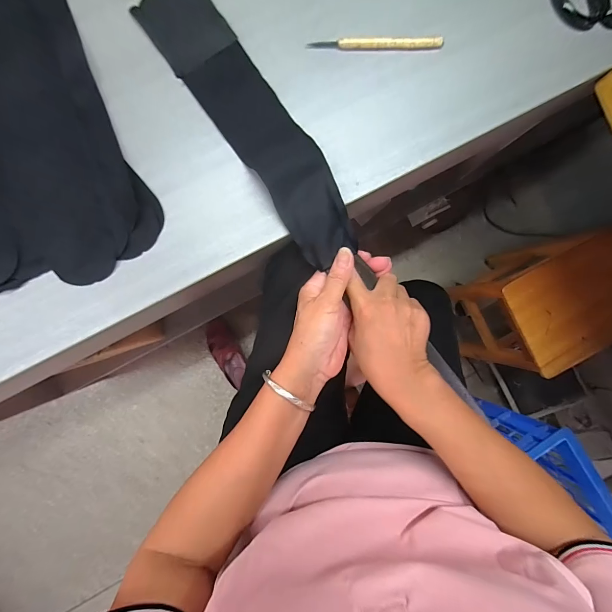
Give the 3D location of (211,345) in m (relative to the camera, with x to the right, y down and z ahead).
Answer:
(-0.296, 0.125, 1.011)

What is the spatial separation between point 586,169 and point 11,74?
1246 millimetres

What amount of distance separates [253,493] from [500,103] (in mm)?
488

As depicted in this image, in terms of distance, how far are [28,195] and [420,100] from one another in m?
0.412

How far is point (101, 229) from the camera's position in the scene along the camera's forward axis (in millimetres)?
317

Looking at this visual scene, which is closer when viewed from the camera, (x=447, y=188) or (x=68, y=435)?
(x=447, y=188)

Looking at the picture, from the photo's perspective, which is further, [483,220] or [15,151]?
[483,220]

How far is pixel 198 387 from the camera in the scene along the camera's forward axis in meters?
1.048

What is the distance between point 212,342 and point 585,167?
120.6cm

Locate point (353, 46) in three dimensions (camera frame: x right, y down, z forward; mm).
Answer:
(50, -276, 343)

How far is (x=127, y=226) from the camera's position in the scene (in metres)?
0.321

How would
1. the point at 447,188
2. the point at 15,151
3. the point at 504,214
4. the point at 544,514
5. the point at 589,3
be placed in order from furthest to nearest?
1. the point at 504,214
2. the point at 447,188
3. the point at 589,3
4. the point at 15,151
5. the point at 544,514

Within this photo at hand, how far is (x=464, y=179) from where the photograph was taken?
0.842 meters

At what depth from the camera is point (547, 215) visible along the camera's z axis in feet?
3.448

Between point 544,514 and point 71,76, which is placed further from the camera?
point 71,76

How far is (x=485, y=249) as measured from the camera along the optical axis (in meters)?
1.091

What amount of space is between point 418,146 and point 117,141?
316 millimetres

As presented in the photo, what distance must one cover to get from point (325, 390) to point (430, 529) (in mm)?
231

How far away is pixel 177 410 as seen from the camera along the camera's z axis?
3.439 feet

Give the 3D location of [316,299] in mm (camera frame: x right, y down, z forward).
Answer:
(10, -7, 318)

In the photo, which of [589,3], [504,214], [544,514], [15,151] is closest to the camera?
[544,514]

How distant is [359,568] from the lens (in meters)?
0.233

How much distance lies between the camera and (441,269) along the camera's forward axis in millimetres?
1098
